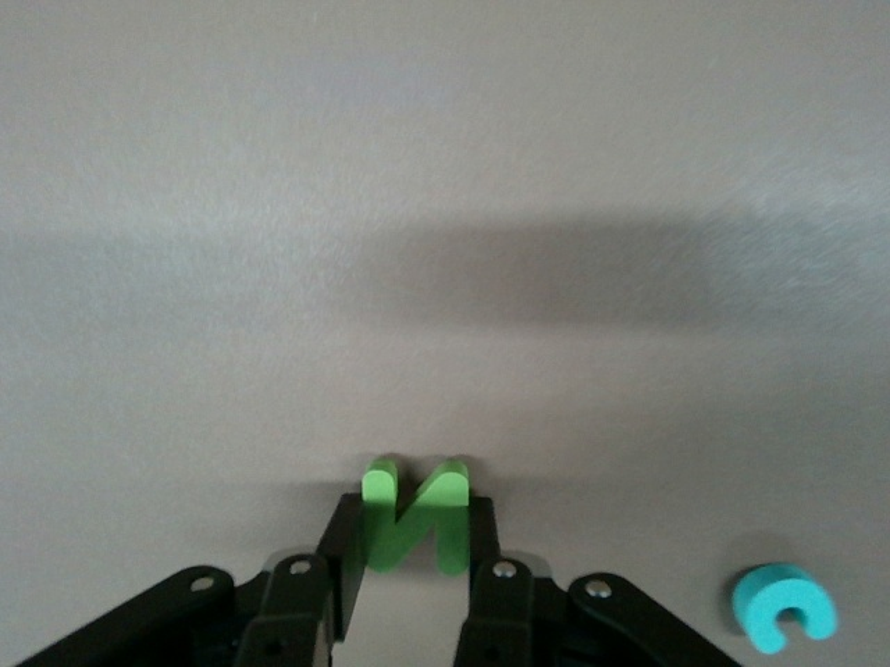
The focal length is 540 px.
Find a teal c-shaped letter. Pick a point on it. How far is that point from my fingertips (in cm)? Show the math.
Where the fingertips would meet: at (415, 543), depth: about 16.4 cm
Teal c-shaped letter: at (780, 609), depth: about 15.3 cm
Forward = object depth - fingertip depth = 15.3 - 16.4 = -1.1 cm
Right of the fingertips: about 10.5 cm
Down from the fingertips: about 1.5 cm
Total distance = sqrt(forward^2 + right^2 + down^2) = sqrt((-1.1)^2 + 10.5^2 + 1.5^2) = 10.7 cm
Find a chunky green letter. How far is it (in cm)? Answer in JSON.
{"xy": [413, 516], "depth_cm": 15.3}
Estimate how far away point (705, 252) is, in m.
0.146
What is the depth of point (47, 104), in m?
0.150
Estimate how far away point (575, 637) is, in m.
0.105
